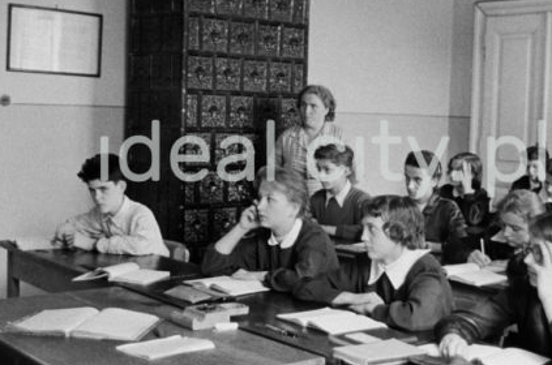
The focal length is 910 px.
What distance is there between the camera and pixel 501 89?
785 centimetres

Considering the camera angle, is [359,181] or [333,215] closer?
[333,215]

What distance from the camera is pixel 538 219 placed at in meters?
2.59

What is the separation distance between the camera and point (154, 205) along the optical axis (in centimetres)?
561

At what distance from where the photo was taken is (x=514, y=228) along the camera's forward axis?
4333 millimetres

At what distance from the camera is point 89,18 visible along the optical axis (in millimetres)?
5652

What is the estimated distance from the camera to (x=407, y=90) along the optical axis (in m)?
7.78

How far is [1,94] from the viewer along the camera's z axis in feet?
17.5

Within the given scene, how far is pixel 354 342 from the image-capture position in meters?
2.67

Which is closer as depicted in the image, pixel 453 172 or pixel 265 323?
pixel 265 323

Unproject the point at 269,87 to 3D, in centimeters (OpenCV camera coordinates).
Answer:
(-4, -61, 587)

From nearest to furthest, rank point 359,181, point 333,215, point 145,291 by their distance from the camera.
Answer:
point 145,291, point 333,215, point 359,181

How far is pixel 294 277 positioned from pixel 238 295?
0.75 ft

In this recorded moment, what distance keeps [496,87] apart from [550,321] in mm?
5660

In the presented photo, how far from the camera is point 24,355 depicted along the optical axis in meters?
2.52

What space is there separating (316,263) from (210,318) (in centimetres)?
86

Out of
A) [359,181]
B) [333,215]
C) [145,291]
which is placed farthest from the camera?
[359,181]

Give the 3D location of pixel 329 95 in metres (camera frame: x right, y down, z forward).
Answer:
(0.34, -0.54, 5.71)

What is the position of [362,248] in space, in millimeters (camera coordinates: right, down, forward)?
(429, 328, 4537)

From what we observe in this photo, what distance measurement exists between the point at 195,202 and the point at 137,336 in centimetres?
286

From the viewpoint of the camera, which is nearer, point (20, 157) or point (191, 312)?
point (191, 312)

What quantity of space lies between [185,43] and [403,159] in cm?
297

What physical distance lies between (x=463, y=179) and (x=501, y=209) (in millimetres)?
1330
